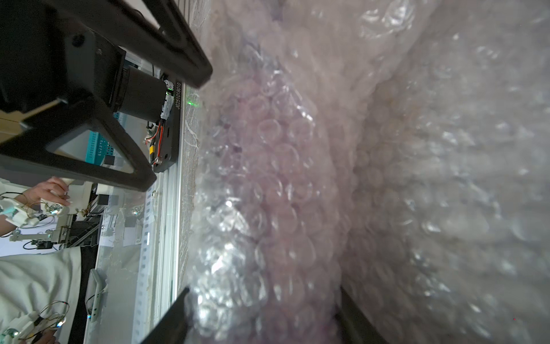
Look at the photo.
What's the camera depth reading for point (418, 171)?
3.0 in

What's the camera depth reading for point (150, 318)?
9.6 in

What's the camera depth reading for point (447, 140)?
2.8 in

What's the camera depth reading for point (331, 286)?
2.7 in

